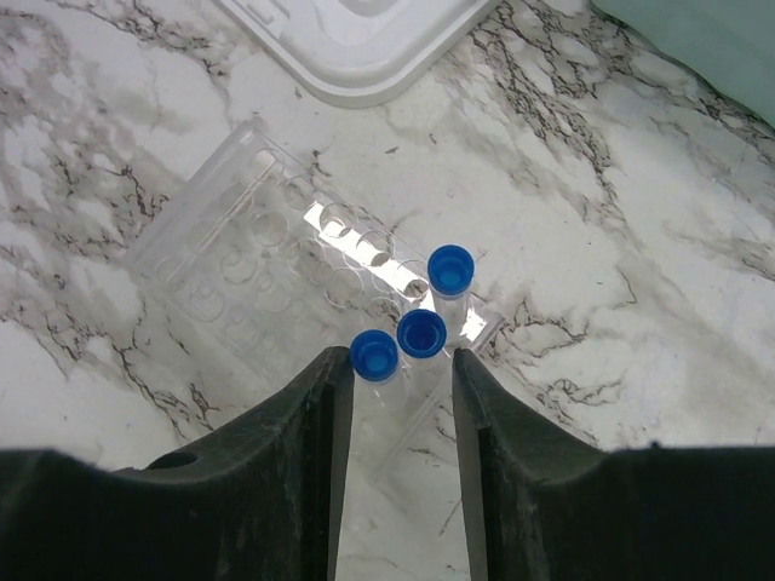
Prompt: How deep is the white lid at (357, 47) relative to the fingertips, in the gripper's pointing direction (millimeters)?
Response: 156 mm

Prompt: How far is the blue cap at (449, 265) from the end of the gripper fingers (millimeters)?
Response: 30 mm

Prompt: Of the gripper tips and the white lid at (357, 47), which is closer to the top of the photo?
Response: the white lid at (357, 47)

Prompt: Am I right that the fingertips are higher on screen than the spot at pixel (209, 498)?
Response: yes

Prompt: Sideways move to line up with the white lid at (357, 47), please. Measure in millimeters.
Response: 22 mm to the left

